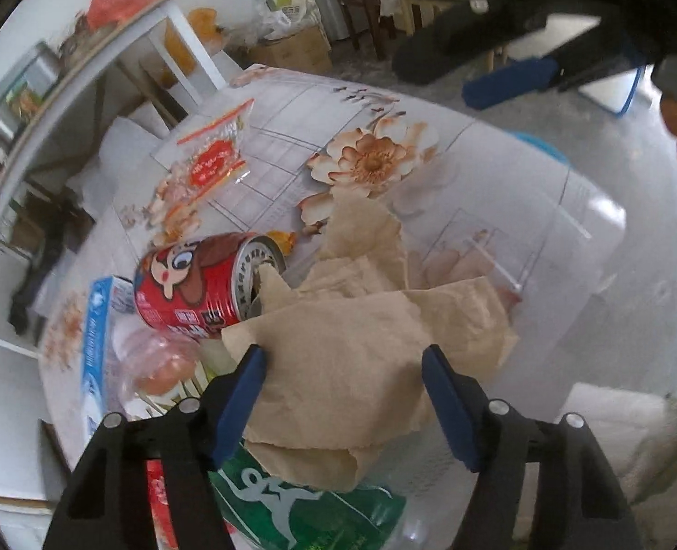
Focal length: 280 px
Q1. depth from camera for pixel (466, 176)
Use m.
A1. 0.186m

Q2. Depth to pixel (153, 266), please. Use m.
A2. 0.148m

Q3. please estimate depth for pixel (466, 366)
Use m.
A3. 0.124m

